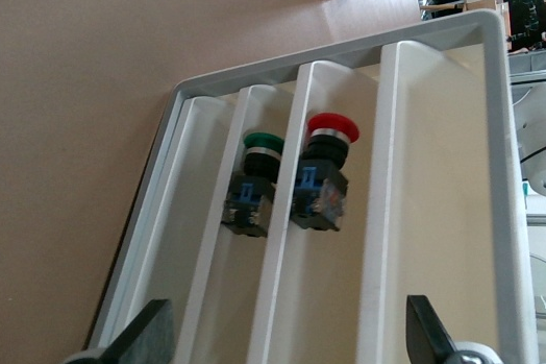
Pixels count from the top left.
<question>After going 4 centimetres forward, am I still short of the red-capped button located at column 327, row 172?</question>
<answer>yes</answer>
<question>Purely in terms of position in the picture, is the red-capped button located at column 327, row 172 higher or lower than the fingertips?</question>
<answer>The red-capped button located at column 327, row 172 is higher in the picture.</answer>
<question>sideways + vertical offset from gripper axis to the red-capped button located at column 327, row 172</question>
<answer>The gripper should go 1.7 centimetres right and 4.2 centimetres up.</answer>
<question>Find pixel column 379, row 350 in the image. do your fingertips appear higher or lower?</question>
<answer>In the image, the fingertips appear higher than pixel column 379, row 350.</answer>
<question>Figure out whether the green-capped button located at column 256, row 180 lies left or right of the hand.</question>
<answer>The green-capped button located at column 256, row 180? left.</answer>
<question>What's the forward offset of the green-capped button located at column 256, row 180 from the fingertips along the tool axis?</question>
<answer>Approx. 14.0 centimetres.</answer>
